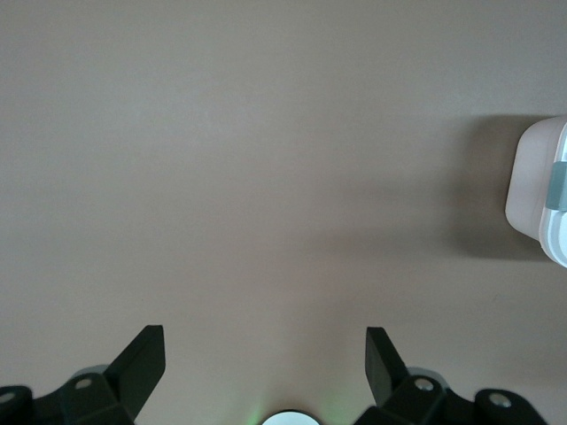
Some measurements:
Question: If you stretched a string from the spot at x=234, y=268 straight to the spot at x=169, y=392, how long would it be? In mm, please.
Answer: Roughly 314mm

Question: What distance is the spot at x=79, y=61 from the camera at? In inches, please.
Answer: Roughly 23in

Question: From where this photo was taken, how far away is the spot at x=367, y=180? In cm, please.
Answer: Roughly 62cm

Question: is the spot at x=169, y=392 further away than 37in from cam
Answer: Nope

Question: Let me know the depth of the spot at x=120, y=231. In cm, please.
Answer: Roughly 65cm

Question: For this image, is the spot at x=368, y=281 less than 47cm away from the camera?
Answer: Nope

